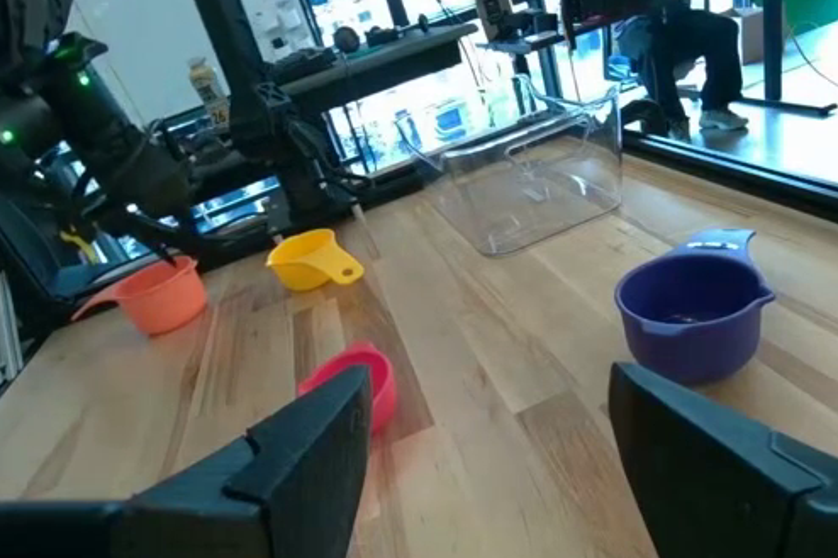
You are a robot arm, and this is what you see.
Question: If I tell you to grab whichever is farther left in the image, which do you take, the red cup at pixel (384, 399) or the dark purple-blue measuring cup at pixel (692, 297)?
Answer: the red cup

Question: When pixel columns are numbered from the right, which object has the smaller column index, the red cup at pixel (384, 399) or the dark purple-blue measuring cup at pixel (692, 297)?
Answer: the dark purple-blue measuring cup

